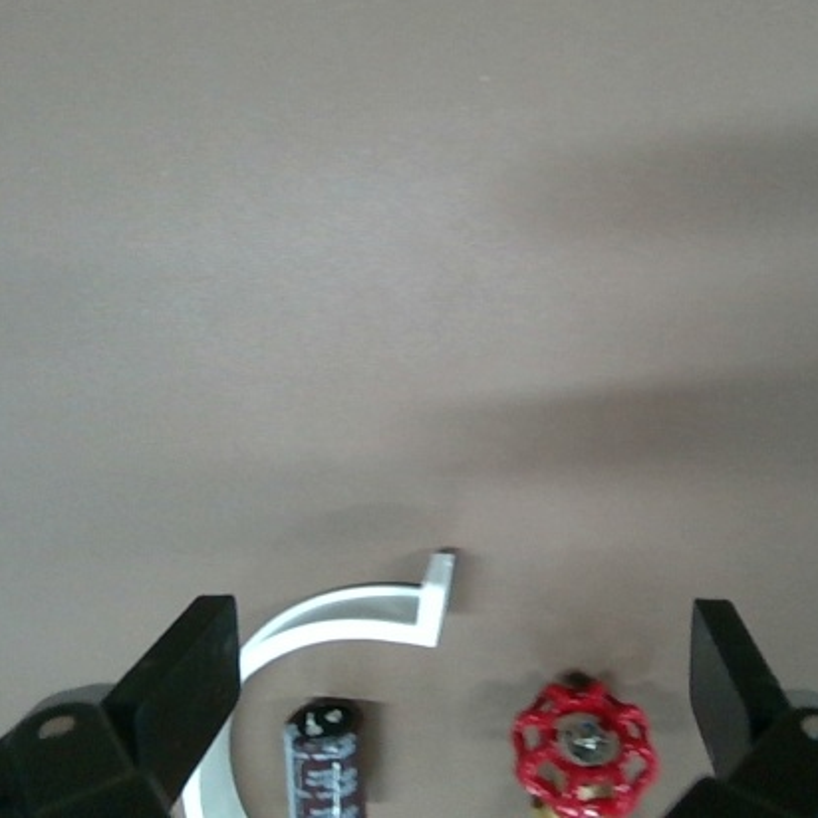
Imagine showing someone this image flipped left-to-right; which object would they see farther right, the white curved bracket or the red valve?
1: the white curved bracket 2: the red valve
1
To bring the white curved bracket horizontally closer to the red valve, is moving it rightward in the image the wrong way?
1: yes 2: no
2
